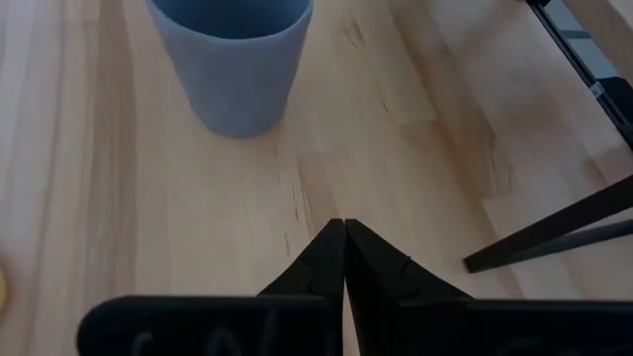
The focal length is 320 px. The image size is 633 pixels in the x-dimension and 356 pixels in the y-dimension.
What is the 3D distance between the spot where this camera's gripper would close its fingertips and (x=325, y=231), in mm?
19

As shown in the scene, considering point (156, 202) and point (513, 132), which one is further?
point (513, 132)

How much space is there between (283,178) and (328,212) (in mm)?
41

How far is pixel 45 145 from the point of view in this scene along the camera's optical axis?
0.691 feet

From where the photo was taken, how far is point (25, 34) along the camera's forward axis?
245mm

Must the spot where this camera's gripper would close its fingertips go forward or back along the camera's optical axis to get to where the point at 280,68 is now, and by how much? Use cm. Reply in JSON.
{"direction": "forward", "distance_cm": 7.7}

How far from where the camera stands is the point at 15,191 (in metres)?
0.195

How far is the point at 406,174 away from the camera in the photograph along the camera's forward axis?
25.6 centimetres

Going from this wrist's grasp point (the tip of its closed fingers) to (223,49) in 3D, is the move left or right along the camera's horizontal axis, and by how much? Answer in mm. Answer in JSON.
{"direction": "left", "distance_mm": 58}

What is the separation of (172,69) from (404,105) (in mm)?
199

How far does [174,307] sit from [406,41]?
350 millimetres

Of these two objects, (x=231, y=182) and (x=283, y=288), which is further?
(x=231, y=182)

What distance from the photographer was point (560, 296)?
0.771 feet

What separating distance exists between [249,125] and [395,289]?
0.613 feet

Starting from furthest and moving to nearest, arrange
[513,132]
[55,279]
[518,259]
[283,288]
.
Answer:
[513,132], [518,259], [55,279], [283,288]

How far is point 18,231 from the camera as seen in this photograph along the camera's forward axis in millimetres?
186

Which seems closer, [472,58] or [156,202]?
[156,202]

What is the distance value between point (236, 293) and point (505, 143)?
262 mm

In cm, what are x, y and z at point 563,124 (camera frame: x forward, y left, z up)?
(31.8, -24.5, 5.8)

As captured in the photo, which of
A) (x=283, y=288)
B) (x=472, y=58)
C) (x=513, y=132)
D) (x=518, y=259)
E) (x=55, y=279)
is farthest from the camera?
(x=472, y=58)

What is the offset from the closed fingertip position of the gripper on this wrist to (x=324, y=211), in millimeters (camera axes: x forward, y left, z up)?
(119, 6, -2)

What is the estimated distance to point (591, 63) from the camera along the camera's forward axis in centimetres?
36.2

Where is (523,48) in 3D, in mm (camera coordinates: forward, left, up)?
(362, -234, 152)

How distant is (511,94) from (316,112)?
0.687 feet

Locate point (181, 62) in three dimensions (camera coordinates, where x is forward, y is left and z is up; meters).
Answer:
(0.179, 0.077, 0.067)

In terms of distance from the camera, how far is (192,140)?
0.233 m

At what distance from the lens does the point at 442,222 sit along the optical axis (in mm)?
243
